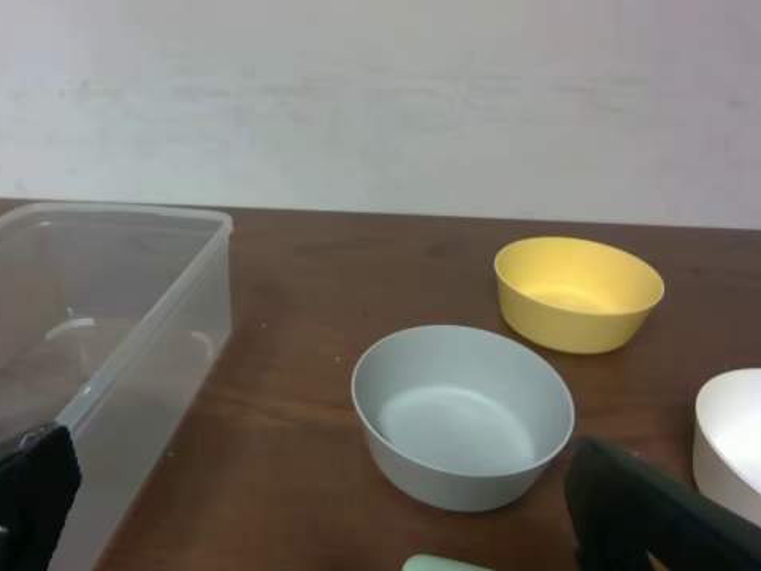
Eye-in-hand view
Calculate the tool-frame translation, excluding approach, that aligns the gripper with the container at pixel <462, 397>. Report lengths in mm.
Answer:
right: 98 millimeters and down: 142 millimeters
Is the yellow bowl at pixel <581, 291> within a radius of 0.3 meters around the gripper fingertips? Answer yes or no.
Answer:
no
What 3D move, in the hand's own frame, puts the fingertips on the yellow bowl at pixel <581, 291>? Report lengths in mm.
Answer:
right: 229 millimeters, down: 119 millimeters and forward: 330 millimeters
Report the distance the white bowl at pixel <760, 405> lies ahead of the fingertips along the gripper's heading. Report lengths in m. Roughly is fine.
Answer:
approximately 0.16 meters
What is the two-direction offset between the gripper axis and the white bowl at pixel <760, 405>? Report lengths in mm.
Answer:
right: 252 millimeters and down: 112 millimeters
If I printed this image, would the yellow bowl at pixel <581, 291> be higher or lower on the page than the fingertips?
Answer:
higher
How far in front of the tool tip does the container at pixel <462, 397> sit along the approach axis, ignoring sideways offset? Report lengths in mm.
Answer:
approximately 212 millimeters
